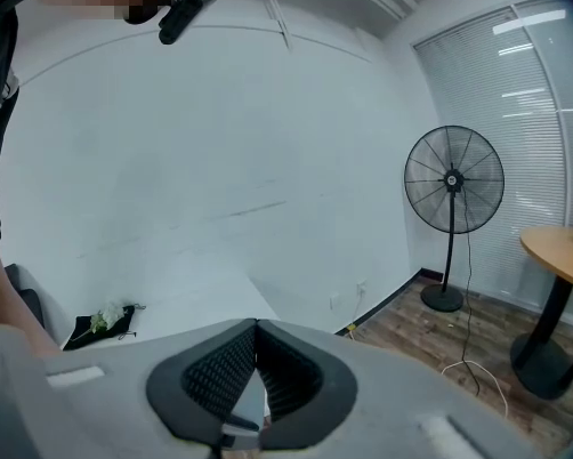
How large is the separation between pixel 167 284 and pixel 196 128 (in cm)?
70.1

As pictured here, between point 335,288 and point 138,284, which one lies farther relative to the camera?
point 335,288

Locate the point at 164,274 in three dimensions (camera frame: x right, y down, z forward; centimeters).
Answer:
(-51.8, 19.5, 61.6)

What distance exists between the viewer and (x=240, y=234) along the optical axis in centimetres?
75.9

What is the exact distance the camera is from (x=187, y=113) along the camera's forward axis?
592mm

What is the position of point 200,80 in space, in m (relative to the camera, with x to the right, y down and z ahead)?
(-0.363, -0.697, 0.592)

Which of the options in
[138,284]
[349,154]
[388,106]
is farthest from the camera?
[388,106]

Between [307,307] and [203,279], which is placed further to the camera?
[307,307]

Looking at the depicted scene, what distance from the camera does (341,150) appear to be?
99.1cm

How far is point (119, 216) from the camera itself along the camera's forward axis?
0.505 metres

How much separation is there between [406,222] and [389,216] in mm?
310

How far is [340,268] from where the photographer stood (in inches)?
42.63

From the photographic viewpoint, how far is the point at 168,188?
595 mm

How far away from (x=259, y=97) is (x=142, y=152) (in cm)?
60.2

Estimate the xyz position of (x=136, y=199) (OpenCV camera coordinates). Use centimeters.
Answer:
(-59.6, -13.1, 53.5)

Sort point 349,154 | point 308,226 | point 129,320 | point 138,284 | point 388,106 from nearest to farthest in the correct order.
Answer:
point 129,320
point 138,284
point 308,226
point 349,154
point 388,106

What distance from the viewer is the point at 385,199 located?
1.233m

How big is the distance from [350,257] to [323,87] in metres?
1.075

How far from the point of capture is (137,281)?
0.558 metres

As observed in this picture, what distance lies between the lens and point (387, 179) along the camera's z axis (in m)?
1.231

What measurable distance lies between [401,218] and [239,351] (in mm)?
1640

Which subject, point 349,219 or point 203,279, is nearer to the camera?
point 203,279

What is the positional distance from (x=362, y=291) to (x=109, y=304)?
1.500 metres
